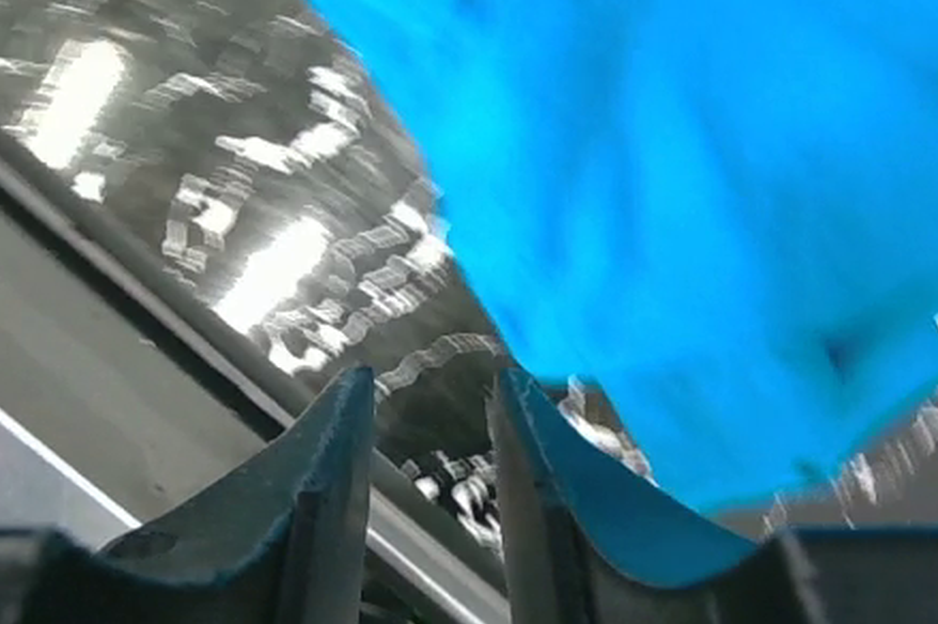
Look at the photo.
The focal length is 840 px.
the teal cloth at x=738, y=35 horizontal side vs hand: Right.
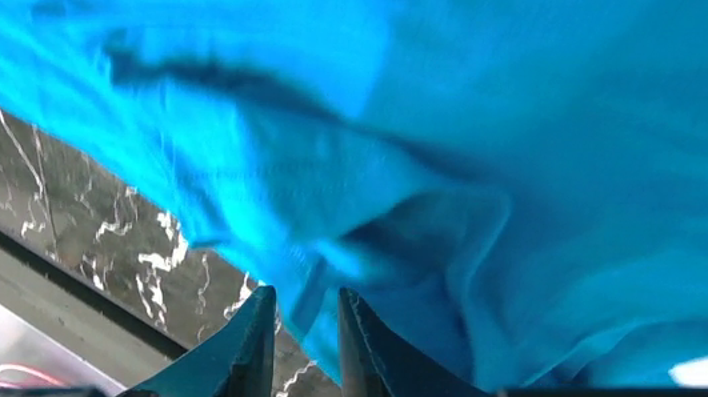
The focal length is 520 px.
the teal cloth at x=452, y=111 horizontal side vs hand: Right.
